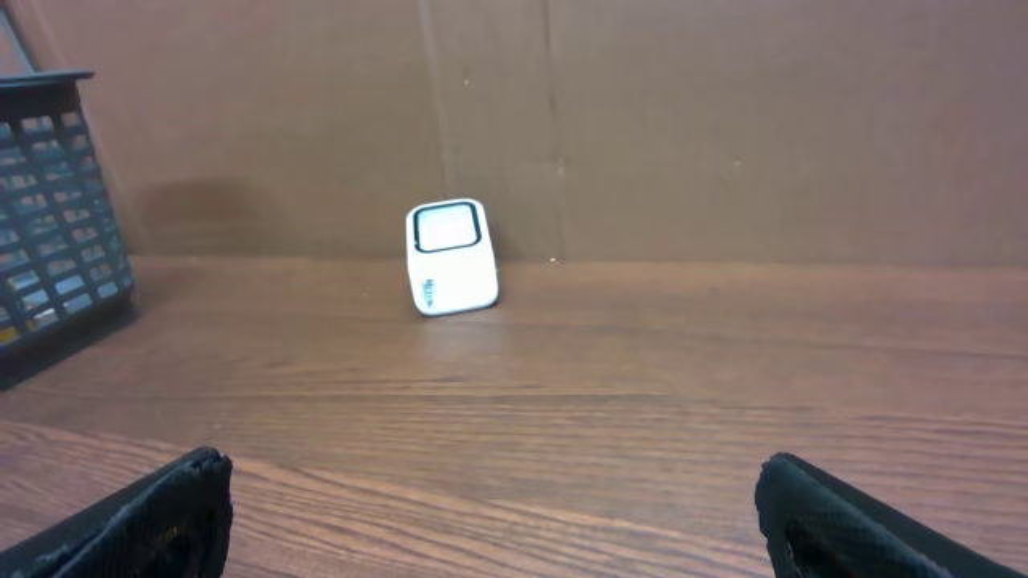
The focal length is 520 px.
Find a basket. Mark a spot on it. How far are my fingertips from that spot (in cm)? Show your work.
Where the fingertips would meet: at (508, 478), depth ≈ 9.5 cm
Basket: at (66, 273), depth ≈ 54.9 cm
Ahead = object depth - fingertip depth = 54.9 - 9.5 = 45.4 cm
Right of the fingertips ≈ -47.1 cm
Down from the fingertips ≈ -4.9 cm
Distance = √(ahead² + right² + down²) = √(45.4² + (-47.1)² + (-4.9)²) = 65.6 cm
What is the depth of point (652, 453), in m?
0.341
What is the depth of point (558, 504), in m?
0.313
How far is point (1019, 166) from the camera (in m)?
0.465
